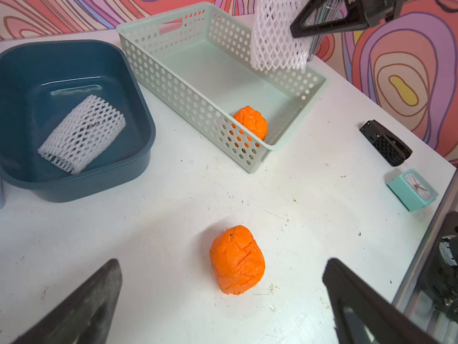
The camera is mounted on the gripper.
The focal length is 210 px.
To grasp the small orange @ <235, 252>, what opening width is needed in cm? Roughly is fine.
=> about 5 cm
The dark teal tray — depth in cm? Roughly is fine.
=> about 35 cm
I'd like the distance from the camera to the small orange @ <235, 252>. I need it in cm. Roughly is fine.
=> about 23 cm
